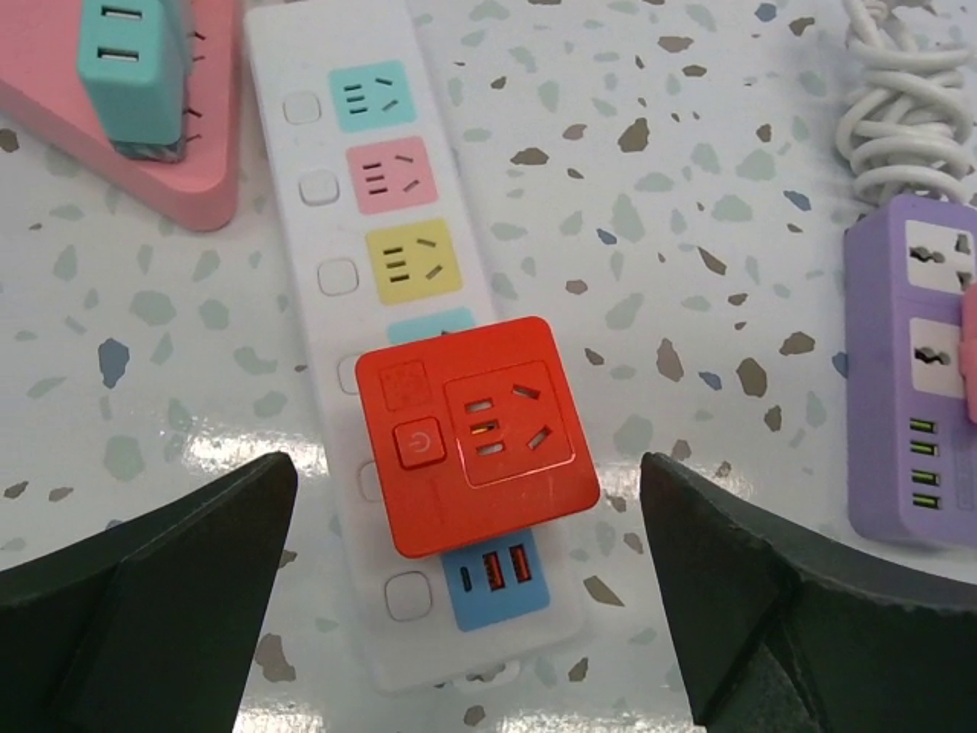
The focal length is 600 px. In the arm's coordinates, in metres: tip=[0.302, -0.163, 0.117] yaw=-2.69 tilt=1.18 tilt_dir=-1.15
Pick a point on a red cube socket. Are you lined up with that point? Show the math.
Red cube socket: pixel (473, 423)
Spot straight below the gripper: (462, 478)
Gap right in the picture ≈ 0.003 m
Gap up in the picture ≈ 0.015 m
Picture right, in the arm's axes = (cos(yaw), sin(yaw)) = (cos(-2.69), sin(-2.69)) = (-0.900, -0.436)
Picture up, in the arm's axes = (-sin(yaw), cos(yaw)) = (0.436, -0.900)
Move = gap right * picture right + gap up * picture up = 0.003 * (-0.900, -0.436) + 0.015 * (0.436, -0.900) = (0.004, -0.015) m
Target = tip + move = (0.302, -0.163) + (0.004, -0.015) = (0.306, -0.178) m
Distance to move = sqrt(0.004^2 + (-0.015)^2) = 0.016 m
Lined up (within 0.02 m)? 0.016 < 0.02, so yes
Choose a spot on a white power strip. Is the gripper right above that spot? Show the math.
White power strip: pixel (388, 271)
Spot straight below the gripper: (462, 478)
Gap right in the picture ≈ -0.029 m
Gap up in the picture ≈ 0.093 m
Picture right, in the arm's axes = (cos(yaw), sin(yaw)) = (cos(-2.69), sin(-2.69)) = (-0.900, -0.436)
Picture up, in the arm's axes = (-sin(yaw), cos(yaw)) = (0.436, -0.900)
Move = gap right * picture right + gap up * picture up = -0.029 * (-0.900, -0.436) + 0.093 * (0.436, -0.900) = (0.067, -0.071) m
Target = tip + move = (0.302, -0.163) + (0.067, -0.071) = (0.369, -0.234) m
Distance to move = sqrt(0.067^2 + (-0.071)^2) = 0.098 m
Lined up (within 0.02 m)? 0.098 >= 0.02, so no
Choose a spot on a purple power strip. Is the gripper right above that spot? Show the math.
Purple power strip: pixel (910, 435)
Spot straight below the gripper: (462, 478)
Gap right in the picture ≈ 0.187 m
Gap up in the picture ≈ 0.030 m
Picture right, in the arm's axes = (cos(yaw), sin(yaw)) = (cos(-2.69), sin(-2.69)) = (-0.900, -0.436)
Picture up, in the arm's axes = (-sin(yaw), cos(yaw)) = (0.436, -0.900)
Move = gap right * picture right + gap up * picture up = 0.187 * (-0.900, -0.436) + 0.030 * (0.436, -0.900) = (-0.155, -0.109) m
Target = tip + move = (0.302, -0.163) + (-0.155, -0.109) = (0.147, -0.272) m
Distance to move = sqrt((-0.155)^2 + (-0.109)^2) = 0.189 m
Lined up (within 0.02 m)? 0.189 >= 0.02, so no
